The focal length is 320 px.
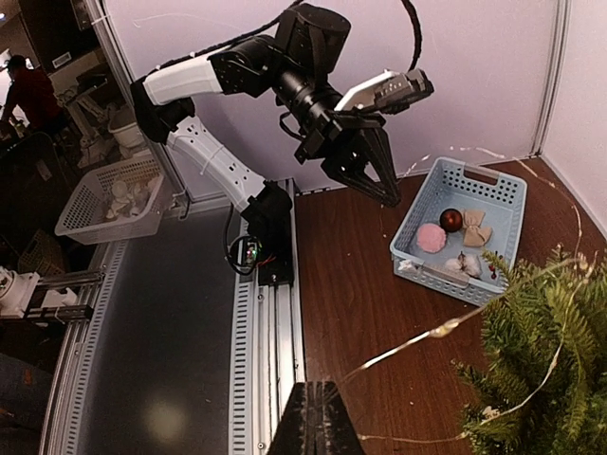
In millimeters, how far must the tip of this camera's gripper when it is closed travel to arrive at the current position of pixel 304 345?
448

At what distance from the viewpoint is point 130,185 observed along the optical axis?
2.798ft

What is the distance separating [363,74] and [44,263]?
50.03 inches

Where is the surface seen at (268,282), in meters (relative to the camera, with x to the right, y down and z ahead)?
(-0.075, 0.110, 0.604)

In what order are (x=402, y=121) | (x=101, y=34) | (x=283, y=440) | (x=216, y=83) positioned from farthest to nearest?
(x=402, y=121), (x=101, y=34), (x=216, y=83), (x=283, y=440)

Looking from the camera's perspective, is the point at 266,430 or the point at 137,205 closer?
the point at 266,430

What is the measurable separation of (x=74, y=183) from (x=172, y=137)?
1.057 m

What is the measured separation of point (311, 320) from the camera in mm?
545

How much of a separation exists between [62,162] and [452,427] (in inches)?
63.43

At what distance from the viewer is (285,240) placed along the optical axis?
2.143 feet

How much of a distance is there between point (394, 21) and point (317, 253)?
507mm

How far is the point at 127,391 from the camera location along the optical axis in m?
0.486

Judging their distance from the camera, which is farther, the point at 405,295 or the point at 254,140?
the point at 254,140

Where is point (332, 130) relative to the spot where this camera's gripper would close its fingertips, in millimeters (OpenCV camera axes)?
(21, -143, 199)

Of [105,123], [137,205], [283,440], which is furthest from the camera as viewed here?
[105,123]

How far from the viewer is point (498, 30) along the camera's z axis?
54.8 cm

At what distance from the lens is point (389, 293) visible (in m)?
0.554

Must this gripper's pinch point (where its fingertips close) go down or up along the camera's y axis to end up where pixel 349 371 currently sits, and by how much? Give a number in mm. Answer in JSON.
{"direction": "down", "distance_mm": 176}

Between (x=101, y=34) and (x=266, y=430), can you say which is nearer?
(x=266, y=430)

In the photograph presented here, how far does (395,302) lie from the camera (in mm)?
538

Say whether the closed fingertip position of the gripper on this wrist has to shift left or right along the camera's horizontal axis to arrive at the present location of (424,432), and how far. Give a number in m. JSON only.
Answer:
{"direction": "right", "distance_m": 0.166}

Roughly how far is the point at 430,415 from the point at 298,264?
14.64 inches

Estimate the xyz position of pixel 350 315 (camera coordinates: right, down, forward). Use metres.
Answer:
(0.073, 0.156, 0.540)

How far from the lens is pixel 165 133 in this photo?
0.506 metres

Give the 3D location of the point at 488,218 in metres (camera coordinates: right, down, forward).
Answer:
(0.389, -0.014, 0.619)

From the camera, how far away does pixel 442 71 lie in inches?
24.80

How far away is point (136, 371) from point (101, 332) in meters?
0.151
